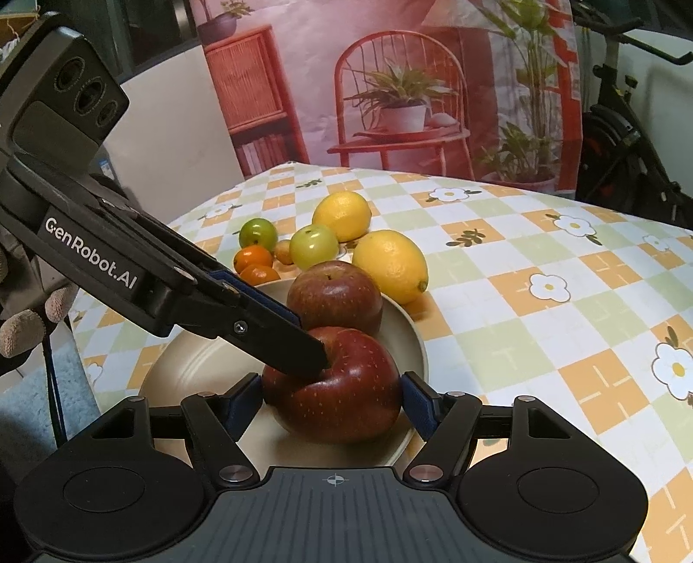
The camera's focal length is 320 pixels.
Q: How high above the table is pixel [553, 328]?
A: ~0.000 metres.
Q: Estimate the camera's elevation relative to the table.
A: ~0.168 metres.
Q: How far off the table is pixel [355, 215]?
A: ~0.034 metres.
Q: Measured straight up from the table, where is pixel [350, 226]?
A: ~0.025 metres.
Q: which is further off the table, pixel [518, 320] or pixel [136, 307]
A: Pixel [136, 307].
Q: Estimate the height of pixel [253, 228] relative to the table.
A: ~0.038 metres.
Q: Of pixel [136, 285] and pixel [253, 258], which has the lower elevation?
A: Pixel [253, 258].
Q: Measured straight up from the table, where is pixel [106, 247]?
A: ~0.148 metres.
